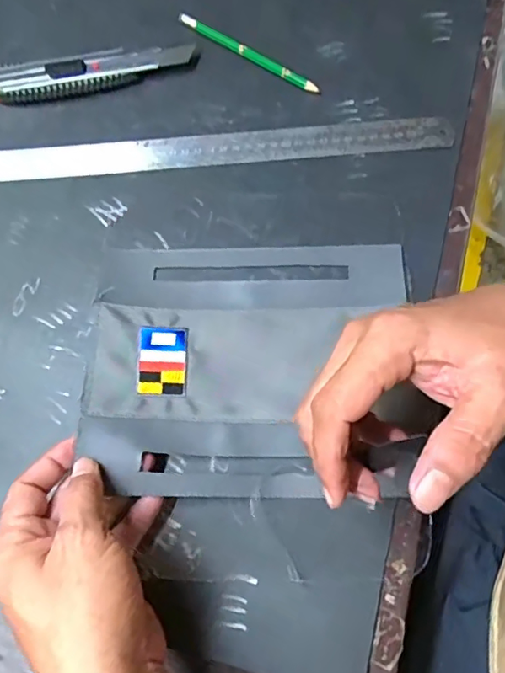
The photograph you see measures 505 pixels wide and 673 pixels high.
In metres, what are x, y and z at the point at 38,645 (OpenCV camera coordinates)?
(-0.096, 0.139, 0.242)

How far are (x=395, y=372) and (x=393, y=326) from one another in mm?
22

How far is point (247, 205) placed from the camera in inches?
15.94

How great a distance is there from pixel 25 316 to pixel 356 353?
252 millimetres

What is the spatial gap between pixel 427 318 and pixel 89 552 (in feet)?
0.642

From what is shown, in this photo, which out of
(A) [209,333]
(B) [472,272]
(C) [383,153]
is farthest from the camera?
(B) [472,272]

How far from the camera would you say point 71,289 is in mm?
390

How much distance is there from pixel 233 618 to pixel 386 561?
9.9 centimetres

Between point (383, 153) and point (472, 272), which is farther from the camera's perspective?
point (472, 272)

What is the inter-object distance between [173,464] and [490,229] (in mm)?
1119

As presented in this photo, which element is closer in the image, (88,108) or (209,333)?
(209,333)

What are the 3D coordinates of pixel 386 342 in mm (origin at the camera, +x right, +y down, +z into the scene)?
(61, 3, 243)

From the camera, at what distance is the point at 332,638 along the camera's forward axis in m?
0.315

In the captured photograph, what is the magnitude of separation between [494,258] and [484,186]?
0.555 ft

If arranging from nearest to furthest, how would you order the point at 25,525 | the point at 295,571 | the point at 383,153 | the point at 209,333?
the point at 25,525, the point at 295,571, the point at 209,333, the point at 383,153

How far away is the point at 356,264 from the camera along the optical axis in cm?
38.8

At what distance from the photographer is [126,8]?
48.1 cm

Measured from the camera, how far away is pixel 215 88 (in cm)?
43.7

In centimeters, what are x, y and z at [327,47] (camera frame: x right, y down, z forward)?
(6.2, -24.0, 44.0)

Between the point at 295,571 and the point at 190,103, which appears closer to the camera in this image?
the point at 295,571

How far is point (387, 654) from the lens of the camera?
0.316 meters

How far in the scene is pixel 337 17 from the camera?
449mm

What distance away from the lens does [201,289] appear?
1.263 feet
